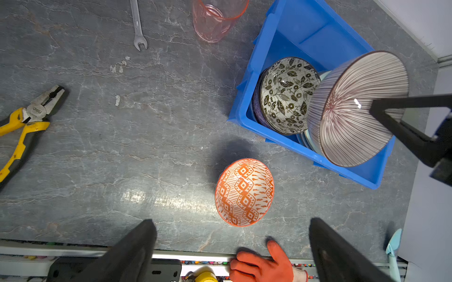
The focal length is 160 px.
Between the pink-striped bowl at 349,135 and the blue bin at 305,31, the object the gripper's fingertips would have to travel a shorter distance to reach is the pink-striped bowl.
Moving the pink-striped bowl at 349,135 over to the orange patterned bowl at 245,186 requires a horizontal shift in the frame to the left.
The answer for where the blue bin at 305,31 is vertically in the image relative to the orange patterned bowl at 245,186 is up.
Along the camera's depth axis, the pink-striped bowl at 349,135 relative to the orange patterned bowl at 245,186 is closer.
